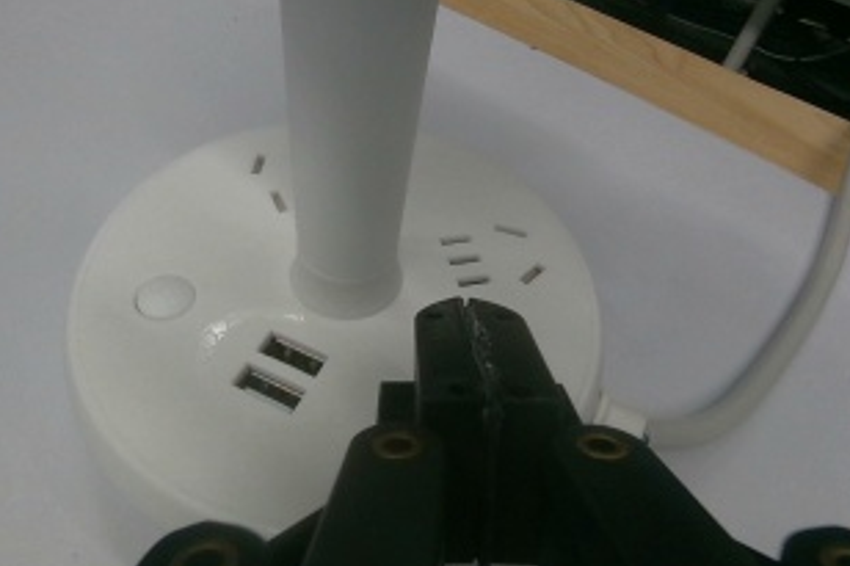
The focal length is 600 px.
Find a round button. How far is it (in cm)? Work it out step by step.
Pixel: (164, 294)
Endpoints: (145, 316), (182, 279)
Span in the image = sqrt((182 - 145)**2 + (316 - 279)**2) = 52 px
Real span ~ 1.1 cm
Depth = focal length * real span / span in the image = 600 * 1.1 / 52 = 12.7 cm
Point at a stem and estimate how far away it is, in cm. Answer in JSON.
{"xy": [357, 125], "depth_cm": 9.2}
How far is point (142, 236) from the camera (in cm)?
13.4
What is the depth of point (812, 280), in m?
0.188
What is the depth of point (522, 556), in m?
0.078
